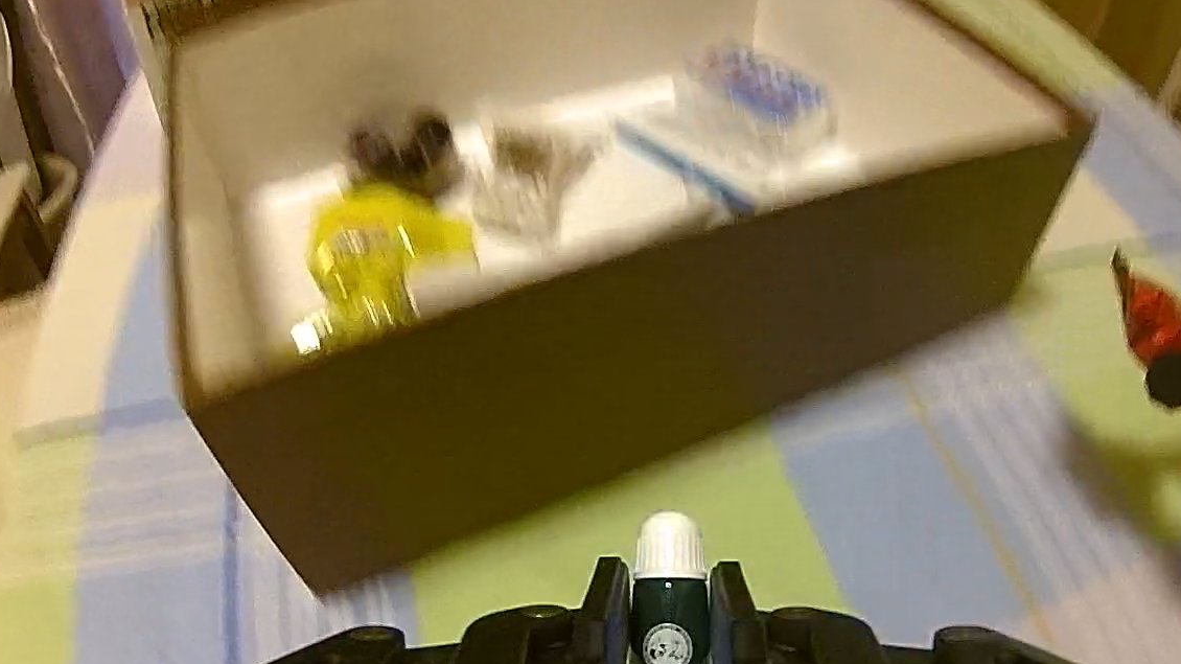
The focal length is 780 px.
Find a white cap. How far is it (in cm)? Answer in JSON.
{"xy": [667, 546], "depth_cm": 14.7}
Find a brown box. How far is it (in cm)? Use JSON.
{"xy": [406, 442], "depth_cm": 21.0}
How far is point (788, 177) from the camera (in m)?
0.413
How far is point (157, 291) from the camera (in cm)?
33.1
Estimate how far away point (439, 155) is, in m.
0.363
